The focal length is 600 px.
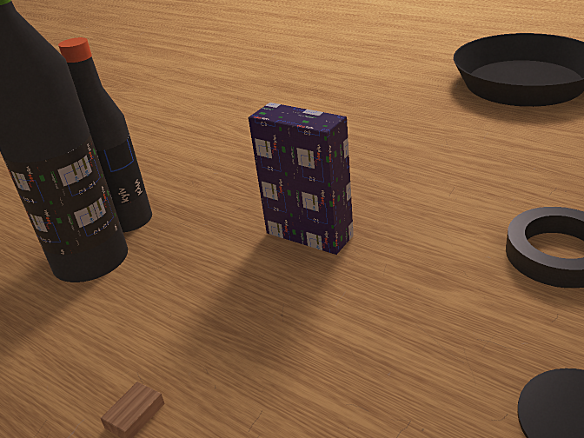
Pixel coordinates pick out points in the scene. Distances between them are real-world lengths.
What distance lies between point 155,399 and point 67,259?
225 millimetres

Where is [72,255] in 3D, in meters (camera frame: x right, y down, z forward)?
(-0.239, 0.040, 0.661)

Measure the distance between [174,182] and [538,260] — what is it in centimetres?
49.1

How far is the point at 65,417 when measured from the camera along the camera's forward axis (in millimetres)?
529

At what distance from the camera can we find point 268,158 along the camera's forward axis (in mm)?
651

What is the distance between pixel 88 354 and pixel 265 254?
215mm

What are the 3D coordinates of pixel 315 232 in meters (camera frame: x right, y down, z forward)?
(0.026, 0.015, 0.673)

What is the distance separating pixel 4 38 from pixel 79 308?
0.277m

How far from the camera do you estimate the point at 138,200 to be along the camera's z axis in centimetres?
74.5

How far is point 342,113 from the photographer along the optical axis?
3.196 ft

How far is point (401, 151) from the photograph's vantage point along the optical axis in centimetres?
85.1

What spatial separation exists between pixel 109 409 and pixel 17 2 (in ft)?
5.513

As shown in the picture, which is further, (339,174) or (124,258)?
(124,258)

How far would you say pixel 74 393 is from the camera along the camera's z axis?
55.1 centimetres

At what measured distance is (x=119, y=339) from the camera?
60.1cm

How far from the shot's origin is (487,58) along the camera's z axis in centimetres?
107.1

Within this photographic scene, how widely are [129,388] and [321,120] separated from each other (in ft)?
1.028

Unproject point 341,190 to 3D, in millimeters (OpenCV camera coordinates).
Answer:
(53, -30, 643)

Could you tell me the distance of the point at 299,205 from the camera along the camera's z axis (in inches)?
26.12
